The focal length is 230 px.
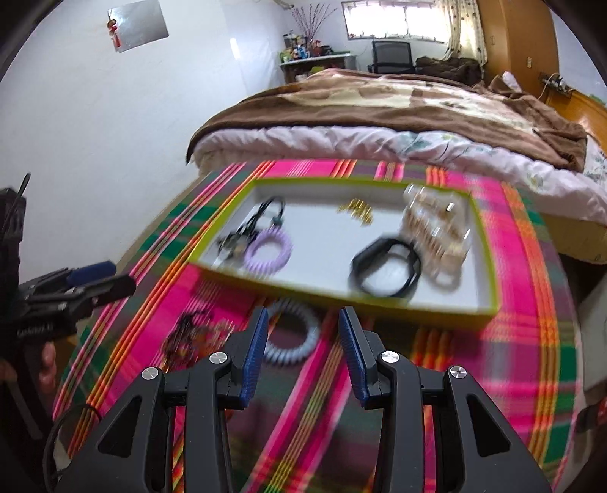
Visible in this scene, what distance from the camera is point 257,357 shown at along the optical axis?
0.089 metres

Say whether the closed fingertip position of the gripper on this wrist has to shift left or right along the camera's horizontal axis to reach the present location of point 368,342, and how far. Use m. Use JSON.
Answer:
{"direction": "right", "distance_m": 0.026}

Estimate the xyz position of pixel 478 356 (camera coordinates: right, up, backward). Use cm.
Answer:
(13.6, -7.8, -12.8)

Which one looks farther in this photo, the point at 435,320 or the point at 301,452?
the point at 435,320

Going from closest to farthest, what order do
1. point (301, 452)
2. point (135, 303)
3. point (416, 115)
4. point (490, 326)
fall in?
1. point (301, 452)
2. point (490, 326)
3. point (135, 303)
4. point (416, 115)

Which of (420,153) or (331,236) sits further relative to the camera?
(420,153)

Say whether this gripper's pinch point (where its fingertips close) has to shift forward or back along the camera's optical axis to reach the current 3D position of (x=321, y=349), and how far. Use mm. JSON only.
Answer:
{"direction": "forward", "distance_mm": 38}

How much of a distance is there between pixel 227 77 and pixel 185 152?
2.510ft

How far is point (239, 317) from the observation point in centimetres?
20.0

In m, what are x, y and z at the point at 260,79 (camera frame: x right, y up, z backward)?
(-0.396, 1.665, -1.731)

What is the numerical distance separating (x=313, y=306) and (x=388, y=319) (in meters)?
0.062

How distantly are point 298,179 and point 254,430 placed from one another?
26.8cm

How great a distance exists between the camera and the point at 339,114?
654 millimetres

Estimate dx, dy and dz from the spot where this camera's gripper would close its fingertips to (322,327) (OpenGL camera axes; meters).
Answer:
(0.015, -0.021, -0.050)

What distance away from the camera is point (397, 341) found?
157 millimetres

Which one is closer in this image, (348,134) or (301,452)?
(301,452)

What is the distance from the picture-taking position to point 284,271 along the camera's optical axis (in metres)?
0.222

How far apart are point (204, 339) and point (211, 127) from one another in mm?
775

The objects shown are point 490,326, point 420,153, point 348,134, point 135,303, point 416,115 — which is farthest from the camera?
point 416,115

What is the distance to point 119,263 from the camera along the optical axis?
3.475 ft

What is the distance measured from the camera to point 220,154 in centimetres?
72.8

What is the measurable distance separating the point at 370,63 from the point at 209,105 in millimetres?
1774

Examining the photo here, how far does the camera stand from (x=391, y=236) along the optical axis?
19.8cm

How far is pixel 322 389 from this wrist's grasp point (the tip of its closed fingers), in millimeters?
63

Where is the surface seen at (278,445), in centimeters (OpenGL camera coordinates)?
(-1.6, -13.2, -12.1)

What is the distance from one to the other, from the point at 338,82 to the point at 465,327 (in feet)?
4.058

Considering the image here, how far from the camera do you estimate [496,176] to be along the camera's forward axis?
400 millimetres
